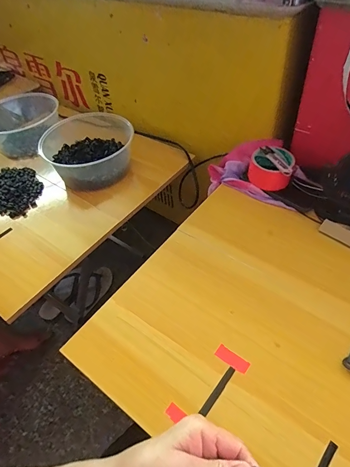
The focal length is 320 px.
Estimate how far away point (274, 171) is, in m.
0.633
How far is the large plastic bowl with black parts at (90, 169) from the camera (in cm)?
82.2
